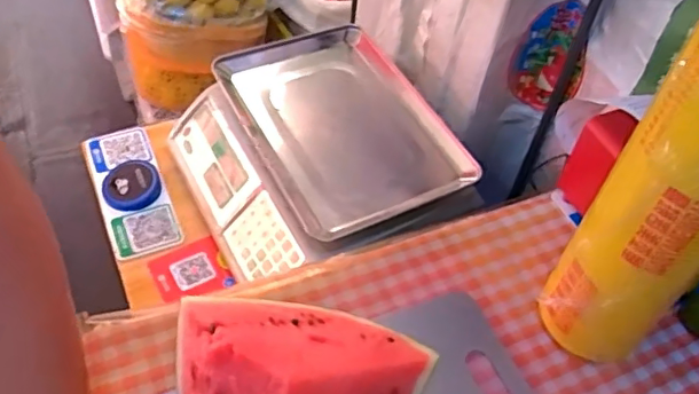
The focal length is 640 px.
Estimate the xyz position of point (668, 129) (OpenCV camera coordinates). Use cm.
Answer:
(20.4, -4.3, 41.0)

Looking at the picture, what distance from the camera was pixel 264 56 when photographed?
0.95 meters

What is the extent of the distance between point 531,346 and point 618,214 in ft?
0.57

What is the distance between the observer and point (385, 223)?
73.7cm

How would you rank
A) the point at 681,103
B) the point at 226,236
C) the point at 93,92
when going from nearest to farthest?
the point at 681,103, the point at 226,236, the point at 93,92

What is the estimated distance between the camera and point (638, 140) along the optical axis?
0.45 m

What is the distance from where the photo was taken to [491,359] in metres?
0.59

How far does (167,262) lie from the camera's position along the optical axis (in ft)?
2.67

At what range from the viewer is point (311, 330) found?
0.50m

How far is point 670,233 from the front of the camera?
449mm

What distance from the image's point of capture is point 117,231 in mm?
848

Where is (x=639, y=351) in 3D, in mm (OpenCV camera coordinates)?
(274, 145, 605)

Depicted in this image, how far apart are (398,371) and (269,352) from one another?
0.332ft

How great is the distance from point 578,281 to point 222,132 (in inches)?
20.15

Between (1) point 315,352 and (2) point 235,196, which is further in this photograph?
(2) point 235,196

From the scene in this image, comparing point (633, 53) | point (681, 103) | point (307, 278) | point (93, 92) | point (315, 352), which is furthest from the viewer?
point (93, 92)

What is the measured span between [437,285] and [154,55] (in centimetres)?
89.6

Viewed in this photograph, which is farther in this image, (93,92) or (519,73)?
(93,92)

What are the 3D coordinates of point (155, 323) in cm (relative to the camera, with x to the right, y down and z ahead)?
(-17.7, 11.5, 58.6)

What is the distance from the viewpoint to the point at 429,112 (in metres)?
0.83

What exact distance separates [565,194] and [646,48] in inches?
6.93

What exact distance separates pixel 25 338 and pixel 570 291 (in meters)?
0.42

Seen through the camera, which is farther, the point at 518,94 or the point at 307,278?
the point at 518,94
